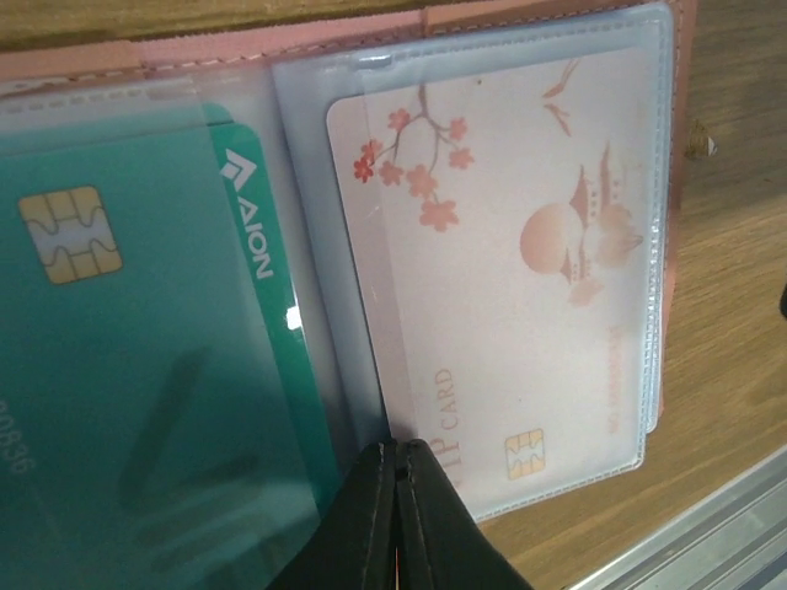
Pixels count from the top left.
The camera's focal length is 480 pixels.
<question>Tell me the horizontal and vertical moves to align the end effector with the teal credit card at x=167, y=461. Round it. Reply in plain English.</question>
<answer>That's 4 cm to the left and 2 cm up.</answer>
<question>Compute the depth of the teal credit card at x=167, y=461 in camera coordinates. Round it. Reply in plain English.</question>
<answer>About 7 cm.</answer>
